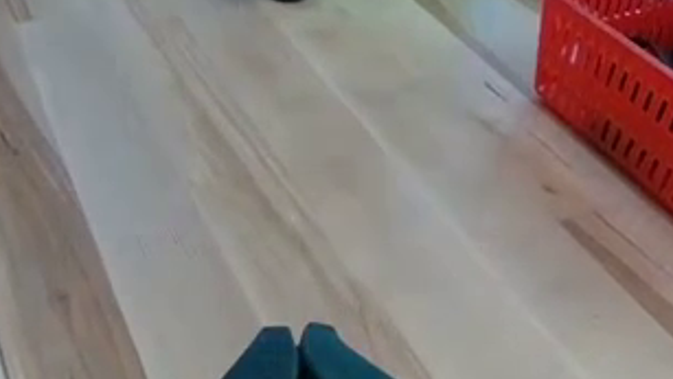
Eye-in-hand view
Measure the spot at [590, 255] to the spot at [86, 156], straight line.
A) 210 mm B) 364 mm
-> A
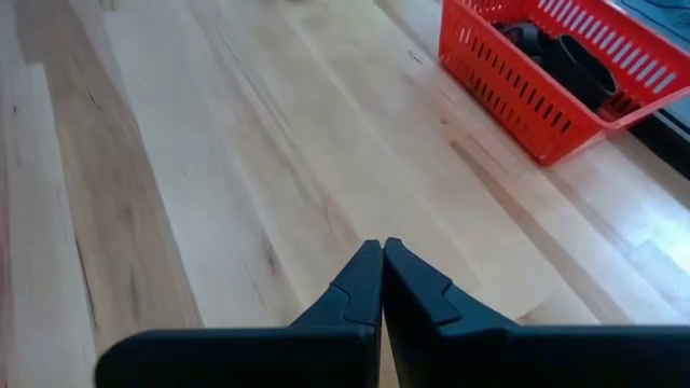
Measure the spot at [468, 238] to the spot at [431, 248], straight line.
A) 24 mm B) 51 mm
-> A
